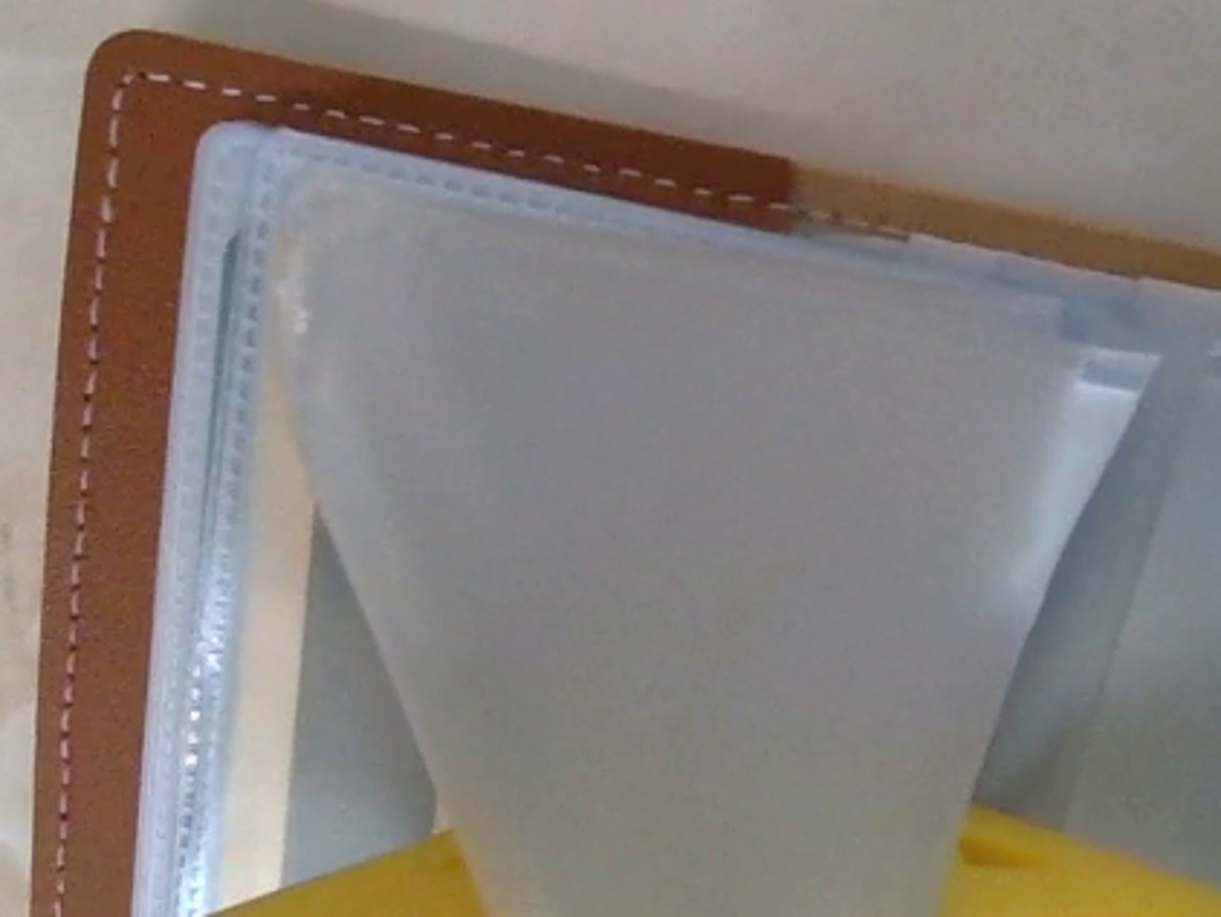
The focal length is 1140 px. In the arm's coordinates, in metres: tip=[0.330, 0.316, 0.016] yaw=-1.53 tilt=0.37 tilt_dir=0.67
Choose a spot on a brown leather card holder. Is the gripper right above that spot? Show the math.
Brown leather card holder: at (96, 441)
Spot straight below the gripper: (740, 853)
Gap right in the picture ≈ -0.055 m
Gap up in the picture ≈ 0.033 m
Picture right, in the arm's axes = (cos(yaw), sin(yaw)) = (cos(-1.53), sin(-1.53)) = (0.041, -0.999)
Picture up, in the arm's axes = (-sin(yaw), cos(yaw)) = (0.999, 0.041)
Move = gap right * picture right + gap up * picture up = -0.055 * (0.041, -0.999) + 0.033 * (0.999, 0.041) = (0.031, 0.056) m
Goal = tip + move = (0.330, 0.316) + (0.031, 0.056) = (0.361, 0.372) m
Distance to move = sqrt(0.031^2 + 0.056^2) = 0.064 m
Lined up (within 0.02 m)? 0.064 >= 0.02, so no
